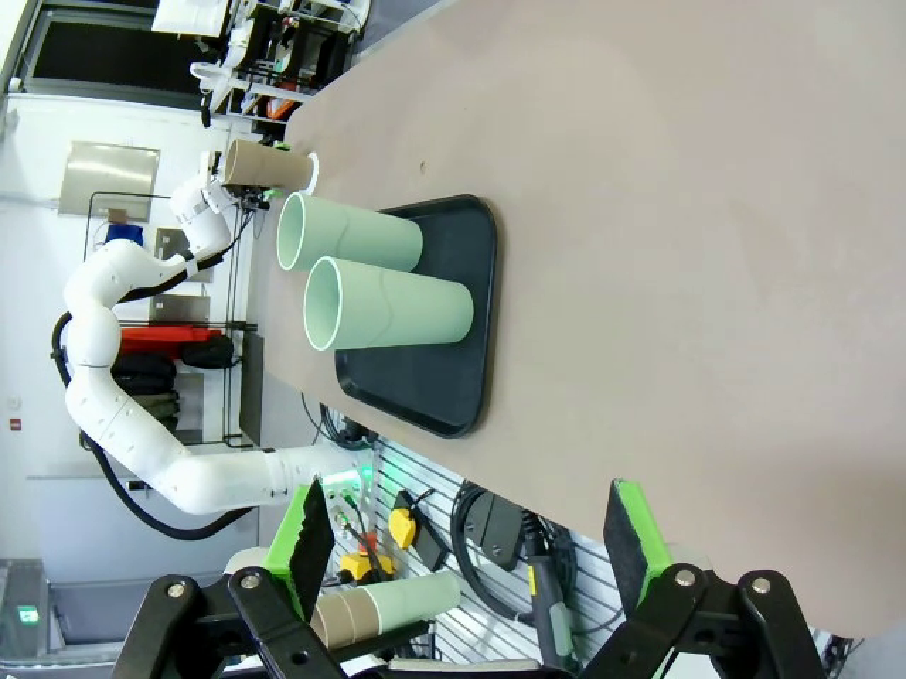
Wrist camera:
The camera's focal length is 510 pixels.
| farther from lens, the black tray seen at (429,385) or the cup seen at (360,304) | the black tray |
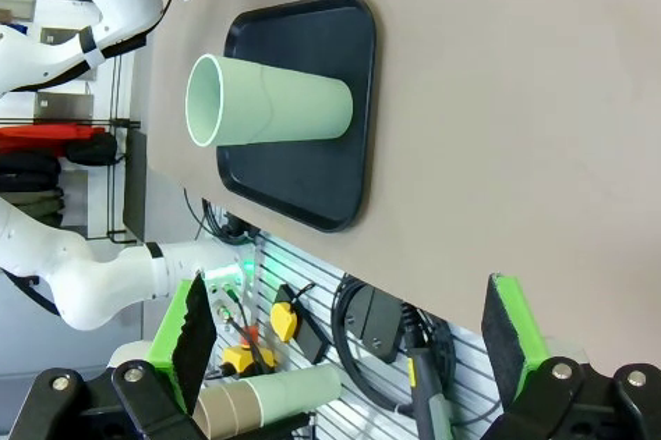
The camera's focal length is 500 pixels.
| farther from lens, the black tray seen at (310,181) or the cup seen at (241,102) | the black tray |
